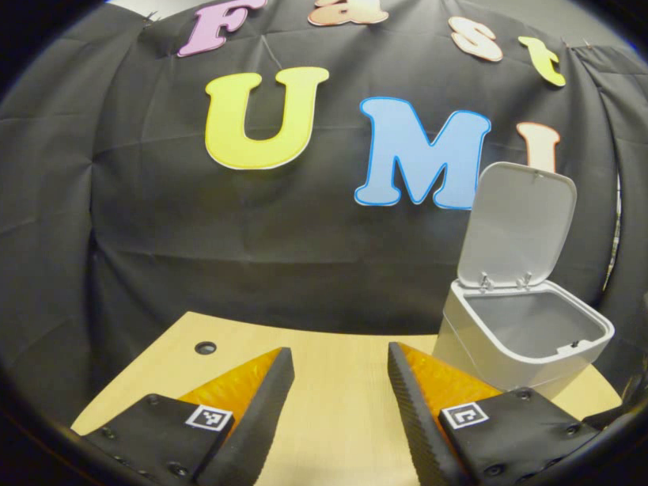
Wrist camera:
distance from camera to pixel (245, 163) = 61.3 centimetres.
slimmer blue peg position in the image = Not in the image.
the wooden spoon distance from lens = Not in this picture.
